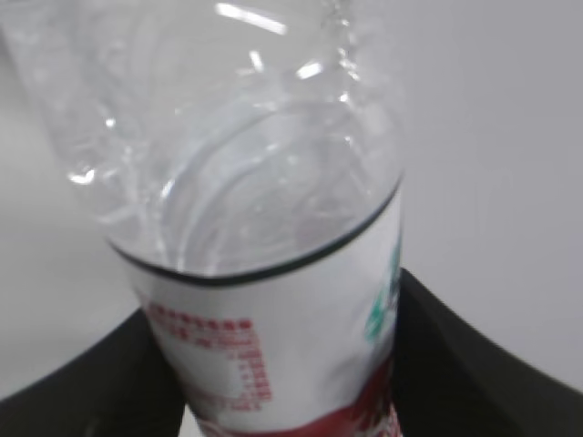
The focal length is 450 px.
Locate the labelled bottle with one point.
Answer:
(273,309)

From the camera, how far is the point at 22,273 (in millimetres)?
232

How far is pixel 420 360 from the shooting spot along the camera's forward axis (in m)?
0.085

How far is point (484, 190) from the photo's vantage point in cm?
32.2

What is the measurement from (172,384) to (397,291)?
0.052 meters

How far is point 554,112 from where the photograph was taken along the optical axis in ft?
1.018

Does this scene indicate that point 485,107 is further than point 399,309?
Yes

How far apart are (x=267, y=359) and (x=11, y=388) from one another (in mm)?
227

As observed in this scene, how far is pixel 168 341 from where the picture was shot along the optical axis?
7.9 cm

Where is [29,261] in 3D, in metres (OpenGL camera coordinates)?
(-0.138, -0.031, -0.235)

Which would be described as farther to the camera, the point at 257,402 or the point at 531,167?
the point at 531,167

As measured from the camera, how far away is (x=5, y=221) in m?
0.223

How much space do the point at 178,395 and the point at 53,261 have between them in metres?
0.185

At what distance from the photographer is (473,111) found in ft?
1.099

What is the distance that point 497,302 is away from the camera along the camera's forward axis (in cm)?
30.6

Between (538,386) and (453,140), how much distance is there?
292 millimetres

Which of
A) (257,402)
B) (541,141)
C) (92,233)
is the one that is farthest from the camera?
(541,141)

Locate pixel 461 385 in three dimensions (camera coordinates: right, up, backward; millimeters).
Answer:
(25, -28, -68)
